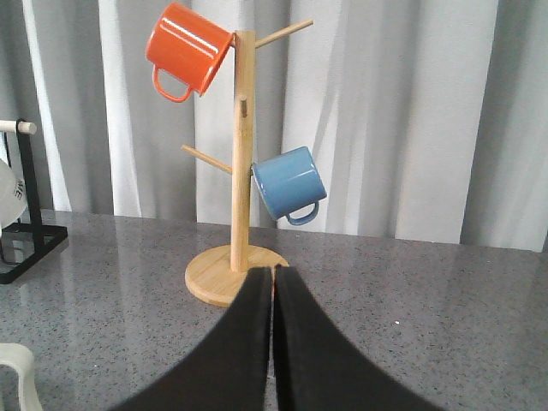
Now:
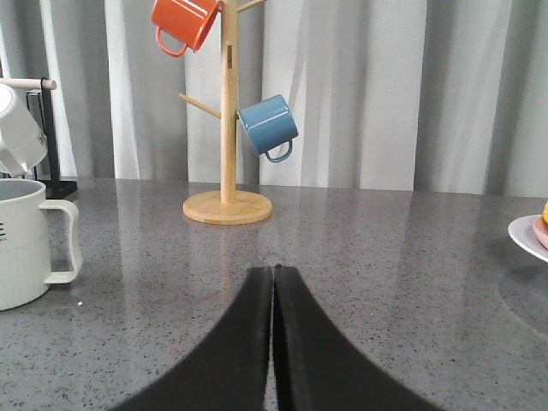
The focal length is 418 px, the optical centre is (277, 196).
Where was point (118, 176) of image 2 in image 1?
[117, 213]
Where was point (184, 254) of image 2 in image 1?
hidden
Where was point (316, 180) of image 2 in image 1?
[344, 226]
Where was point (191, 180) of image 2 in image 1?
[200, 220]
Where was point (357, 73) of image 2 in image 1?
[399, 105]
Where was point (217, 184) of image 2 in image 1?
[229, 228]
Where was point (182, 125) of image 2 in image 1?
[191, 156]
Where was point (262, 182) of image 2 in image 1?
[281, 227]
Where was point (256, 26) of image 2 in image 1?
[279, 47]
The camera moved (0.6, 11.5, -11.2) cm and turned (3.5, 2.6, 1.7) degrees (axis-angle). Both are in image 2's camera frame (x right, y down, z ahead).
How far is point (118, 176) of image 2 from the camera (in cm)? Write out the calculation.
In image 1: (117, 213)
Lens distortion: small
Corrected for the turn = (117, 213) rotated by (-3.5, -2.6, -1.7) degrees = (95, 244)
Shift in y = 244 - 176 = 68 px
Pixels from centre = 244 - 196 = 48 px
Depth = (focal length * move down - pixels from centre * move ahead) / shift = (418 * 11.5 - 48 * (-11.2)) / 68 = (4807 - (-537.6)) / 68 = 5344.6 / 68 = 78.6 cm
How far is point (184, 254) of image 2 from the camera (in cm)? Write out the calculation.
In image 1: hidden, so can't triangulate
Estimated depth: about 47.4 cm
